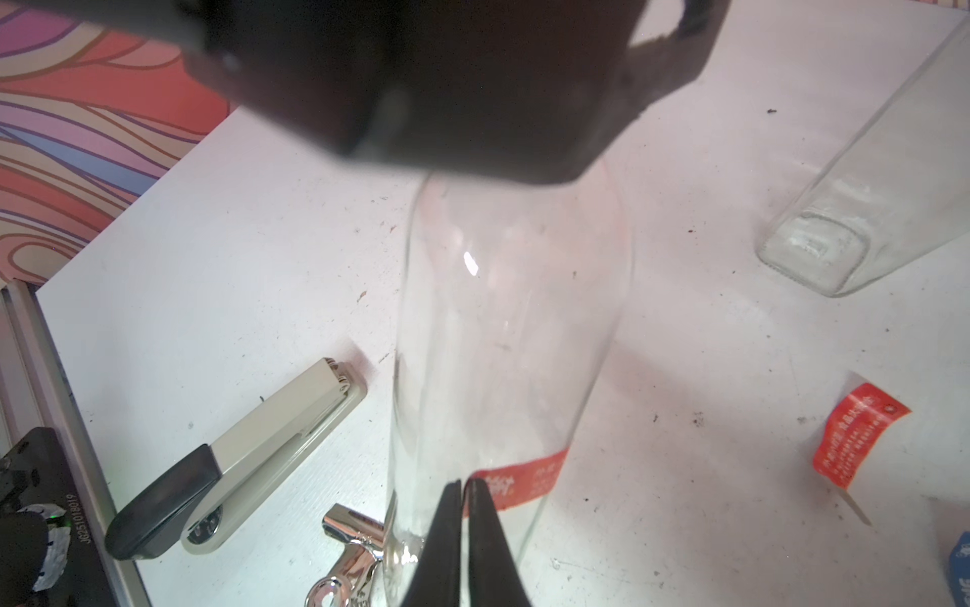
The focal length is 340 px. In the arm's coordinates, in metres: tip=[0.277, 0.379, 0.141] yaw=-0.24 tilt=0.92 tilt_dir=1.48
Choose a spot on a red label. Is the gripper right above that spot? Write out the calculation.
Red label: pixel (867, 409)
Going straight down, the gripper lands at: (508, 485)
Gap right in the picture: about 0.199 m
Gap up in the picture: about 0.037 m
Picture right, in the arm's axes = (cos(yaw), sin(yaw)) = (cos(-0.24), sin(-0.24)) = (0.971, -0.238)
Picture up, in the arm's axes = (-sin(yaw), cos(yaw)) = (0.238, 0.971)
Move = gap right * picture right + gap up * picture up = 0.199 * (0.971, -0.238) + 0.037 * (0.238, 0.971) = (0.202, -0.011) m
Target = tip + move = (0.277, 0.379) + (0.202, -0.011) = (0.479, 0.368) m
Distance to move = sqrt(0.202^2 + (-0.011)^2) = 0.202 m
Lined up (within 0.02 m)? 0.202 >= 0.02, so no
